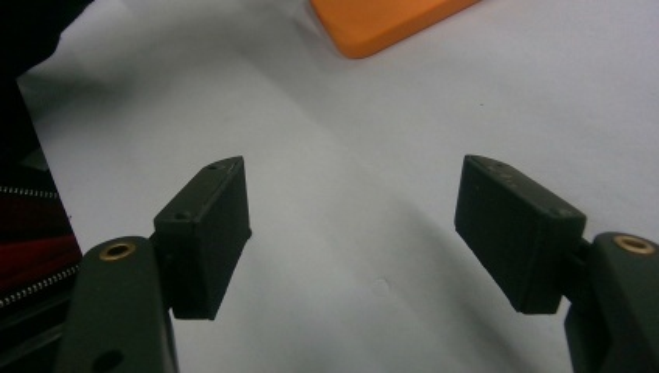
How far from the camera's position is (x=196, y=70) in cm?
21.5

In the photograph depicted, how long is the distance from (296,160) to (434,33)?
0.096 m

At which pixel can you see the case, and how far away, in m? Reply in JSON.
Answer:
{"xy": [389, 20], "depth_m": 0.169}

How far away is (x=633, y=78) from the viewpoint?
131 mm

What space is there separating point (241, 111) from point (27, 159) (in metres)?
0.173

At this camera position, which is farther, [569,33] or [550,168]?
[569,33]

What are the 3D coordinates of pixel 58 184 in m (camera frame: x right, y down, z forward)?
(-0.167, -0.002, 0.207)

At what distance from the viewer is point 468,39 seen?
0.163 m

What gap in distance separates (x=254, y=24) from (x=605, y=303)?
228 millimetres

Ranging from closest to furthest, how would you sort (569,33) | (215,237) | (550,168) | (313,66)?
1. (215,237)
2. (550,168)
3. (569,33)
4. (313,66)

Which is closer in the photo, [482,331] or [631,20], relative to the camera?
[482,331]

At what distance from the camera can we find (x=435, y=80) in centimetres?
15.8

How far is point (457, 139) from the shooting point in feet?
0.462

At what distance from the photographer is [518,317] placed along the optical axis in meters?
0.107

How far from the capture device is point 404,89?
0.528ft

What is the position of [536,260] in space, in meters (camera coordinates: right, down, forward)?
(0.043, 0.015, 0.069)

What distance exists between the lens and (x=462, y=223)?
10.1 cm

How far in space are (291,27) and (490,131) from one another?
136 millimetres
